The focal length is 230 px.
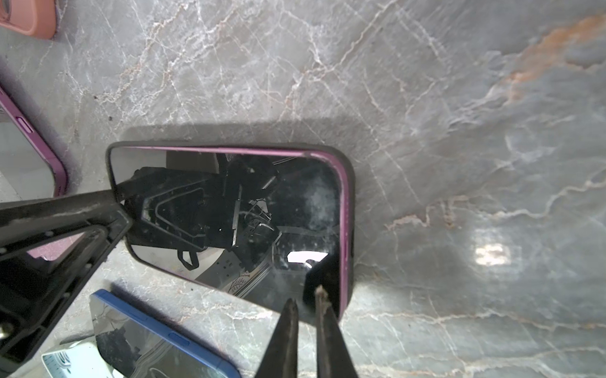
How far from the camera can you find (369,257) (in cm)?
10.4

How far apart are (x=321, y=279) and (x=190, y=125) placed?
99mm

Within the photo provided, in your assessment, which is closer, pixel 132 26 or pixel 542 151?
pixel 542 151

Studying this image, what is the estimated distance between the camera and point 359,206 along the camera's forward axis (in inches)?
3.92

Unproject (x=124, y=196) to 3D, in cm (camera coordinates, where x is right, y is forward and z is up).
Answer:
(-10.9, 14.5, -0.4)

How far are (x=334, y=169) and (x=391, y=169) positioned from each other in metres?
0.022

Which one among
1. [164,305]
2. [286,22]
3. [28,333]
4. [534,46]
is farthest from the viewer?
[164,305]

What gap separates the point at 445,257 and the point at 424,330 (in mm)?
34

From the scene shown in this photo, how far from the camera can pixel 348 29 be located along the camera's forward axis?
8.5 centimetres

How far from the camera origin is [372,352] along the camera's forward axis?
115 mm

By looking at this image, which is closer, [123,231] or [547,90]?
[547,90]

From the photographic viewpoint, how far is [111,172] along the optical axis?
0.470 feet

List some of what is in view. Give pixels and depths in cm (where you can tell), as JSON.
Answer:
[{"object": "pink case", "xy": [17, 7]}, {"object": "tabletop", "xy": [469, 104], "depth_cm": 7.6}, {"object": "phone", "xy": [238, 208], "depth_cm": 11.1}]

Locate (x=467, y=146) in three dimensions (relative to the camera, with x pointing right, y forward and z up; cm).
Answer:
(5.6, 7.9, 1.4)

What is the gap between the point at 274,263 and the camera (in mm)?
109

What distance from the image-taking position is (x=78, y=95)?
160 millimetres

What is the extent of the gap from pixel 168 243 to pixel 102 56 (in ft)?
0.371

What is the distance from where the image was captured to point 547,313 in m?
0.082
